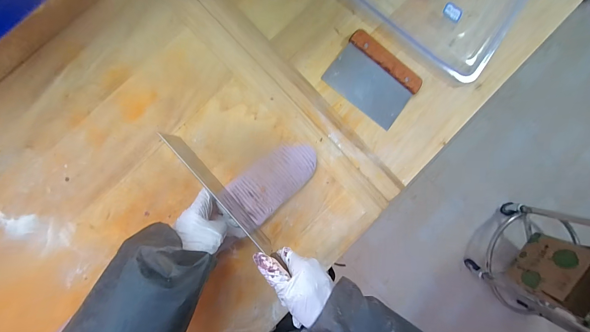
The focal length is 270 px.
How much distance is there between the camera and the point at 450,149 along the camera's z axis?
1.40m

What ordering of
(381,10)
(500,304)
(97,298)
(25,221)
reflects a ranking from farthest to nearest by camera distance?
1. (500,304)
2. (381,10)
3. (25,221)
4. (97,298)

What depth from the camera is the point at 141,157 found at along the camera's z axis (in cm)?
40.6

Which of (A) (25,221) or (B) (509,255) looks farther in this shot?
(B) (509,255)

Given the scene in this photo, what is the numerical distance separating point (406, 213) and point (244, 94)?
1.21m

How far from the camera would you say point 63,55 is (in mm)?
383

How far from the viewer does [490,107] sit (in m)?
1.63

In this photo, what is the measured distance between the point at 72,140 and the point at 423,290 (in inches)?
58.48

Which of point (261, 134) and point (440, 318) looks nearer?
point (261, 134)

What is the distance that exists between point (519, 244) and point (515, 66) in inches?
46.60

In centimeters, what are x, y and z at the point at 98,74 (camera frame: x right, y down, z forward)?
(-29.3, -13.7, 39.6)

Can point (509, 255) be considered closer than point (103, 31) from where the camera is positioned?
No

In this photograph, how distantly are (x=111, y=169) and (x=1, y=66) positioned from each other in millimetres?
182

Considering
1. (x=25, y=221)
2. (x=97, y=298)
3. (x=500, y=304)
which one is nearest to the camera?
(x=97, y=298)

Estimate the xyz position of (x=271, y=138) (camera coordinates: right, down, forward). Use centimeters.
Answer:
(-3.9, -4.5, 43.3)

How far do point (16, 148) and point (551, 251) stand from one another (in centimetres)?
176.1

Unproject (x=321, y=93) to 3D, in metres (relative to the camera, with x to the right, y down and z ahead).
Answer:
(0.044, -0.123, 0.449)

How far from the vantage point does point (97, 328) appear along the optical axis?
244 millimetres

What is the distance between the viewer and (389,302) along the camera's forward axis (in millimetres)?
1279

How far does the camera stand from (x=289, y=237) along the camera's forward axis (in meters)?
0.44

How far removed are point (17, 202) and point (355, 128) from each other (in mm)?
524

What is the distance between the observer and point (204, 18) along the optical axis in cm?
41.9

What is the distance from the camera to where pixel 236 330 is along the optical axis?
0.43 m
